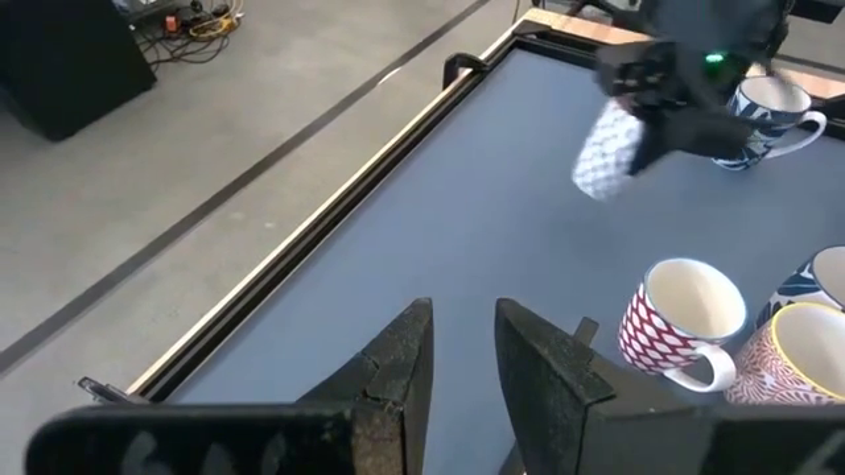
Query: In 3D, how far are the fingertips from the blue floral mug located at (813, 285)? Use centimetres.
Result: The separation between the fingertips and the blue floral mug located at (813, 285) measures 43.1 cm.
Query: In 3D, how far are the fingertips from the red-and-white patterned coffee mug located at (691, 292)? Use centimetres.
Result: The separation between the fingertips and the red-and-white patterned coffee mug located at (691, 292) measures 38.9 cm.
